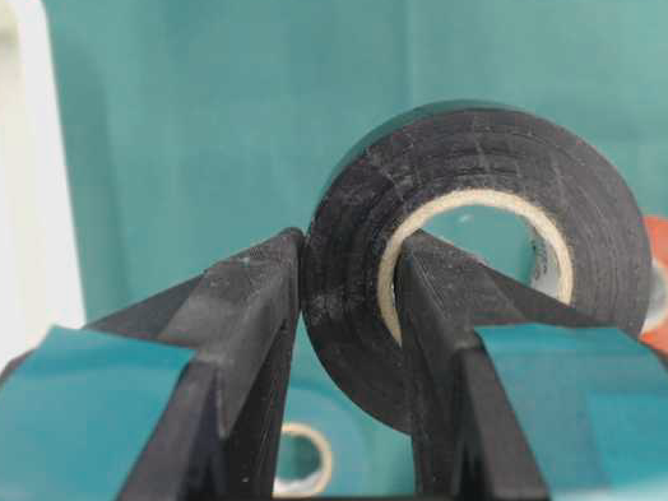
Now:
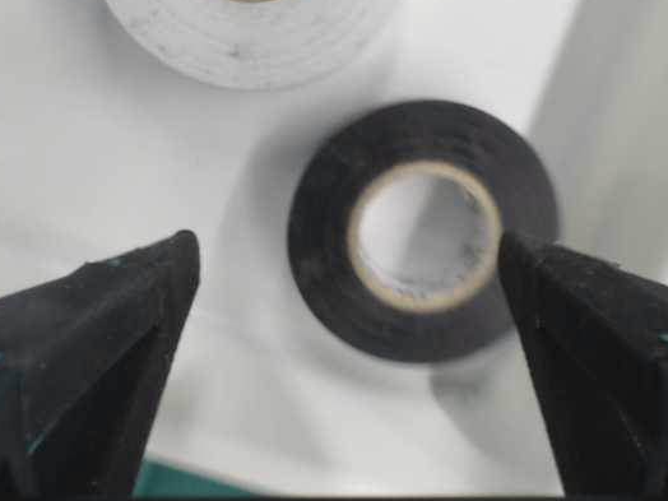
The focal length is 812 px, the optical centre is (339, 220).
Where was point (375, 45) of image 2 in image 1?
out of view
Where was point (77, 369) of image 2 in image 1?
on the gripper
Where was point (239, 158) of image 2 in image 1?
out of view
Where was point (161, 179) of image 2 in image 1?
out of view
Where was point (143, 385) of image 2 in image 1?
on the gripper
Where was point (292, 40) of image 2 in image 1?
out of view
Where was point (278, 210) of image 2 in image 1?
out of view
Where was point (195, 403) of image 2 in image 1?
out of view
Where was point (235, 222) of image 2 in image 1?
out of view
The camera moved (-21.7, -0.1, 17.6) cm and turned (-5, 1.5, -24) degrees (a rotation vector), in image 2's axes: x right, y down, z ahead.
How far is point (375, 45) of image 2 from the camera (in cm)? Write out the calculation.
Same point in image 1: out of view, so can't triangulate
Depth ≈ 20.6 cm
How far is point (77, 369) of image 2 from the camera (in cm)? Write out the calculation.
Same point in image 1: it moves with the camera, so can't triangulate
Depth ≈ 10.6 cm
